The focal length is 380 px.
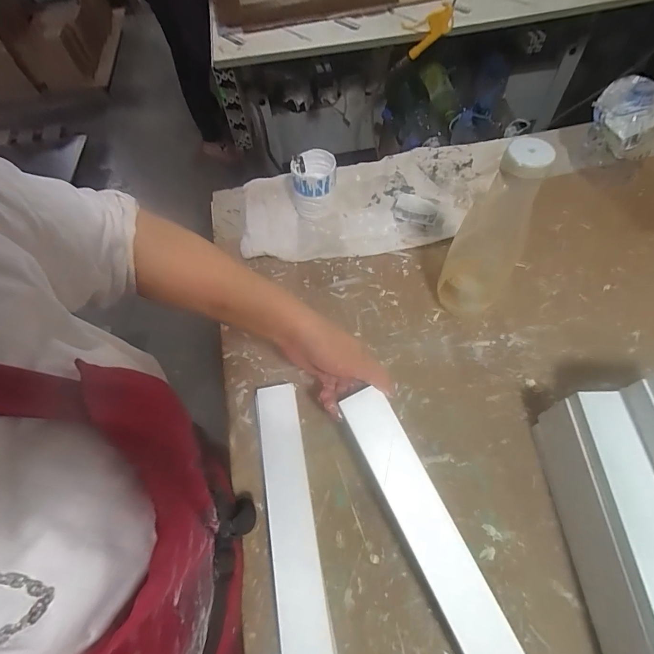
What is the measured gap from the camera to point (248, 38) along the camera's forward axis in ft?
3.387

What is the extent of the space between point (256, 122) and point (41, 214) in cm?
131.4

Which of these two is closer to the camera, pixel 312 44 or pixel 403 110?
pixel 312 44

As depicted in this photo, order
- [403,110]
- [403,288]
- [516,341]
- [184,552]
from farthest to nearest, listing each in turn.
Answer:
[403,110], [403,288], [516,341], [184,552]

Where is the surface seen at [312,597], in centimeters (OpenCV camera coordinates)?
(-1.2, 23.8, 33.8)

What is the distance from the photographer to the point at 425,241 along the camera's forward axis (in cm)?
56.6

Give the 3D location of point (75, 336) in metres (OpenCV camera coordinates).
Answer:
(-0.152, 0.005, 0.230)

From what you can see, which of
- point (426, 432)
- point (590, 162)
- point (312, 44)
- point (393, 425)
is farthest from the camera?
point (312, 44)

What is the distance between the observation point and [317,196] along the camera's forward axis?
1.832 feet

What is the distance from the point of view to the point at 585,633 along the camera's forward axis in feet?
1.109

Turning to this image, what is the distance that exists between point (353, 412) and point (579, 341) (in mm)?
331

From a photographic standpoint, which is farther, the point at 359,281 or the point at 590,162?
the point at 590,162

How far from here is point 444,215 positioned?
585 mm

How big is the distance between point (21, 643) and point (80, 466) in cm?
6.6

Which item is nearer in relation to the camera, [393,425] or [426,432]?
[393,425]

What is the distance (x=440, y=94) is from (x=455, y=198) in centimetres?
91.8

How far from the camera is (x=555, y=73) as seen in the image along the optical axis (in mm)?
1506

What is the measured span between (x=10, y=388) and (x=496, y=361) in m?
0.460

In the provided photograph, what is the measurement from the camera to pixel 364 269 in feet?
1.809

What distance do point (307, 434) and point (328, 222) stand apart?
0.334 meters

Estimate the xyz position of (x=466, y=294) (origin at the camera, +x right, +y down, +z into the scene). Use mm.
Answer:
(172, -40, 462)

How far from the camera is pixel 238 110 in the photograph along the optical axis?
1.143 meters

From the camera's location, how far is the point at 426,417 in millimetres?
441
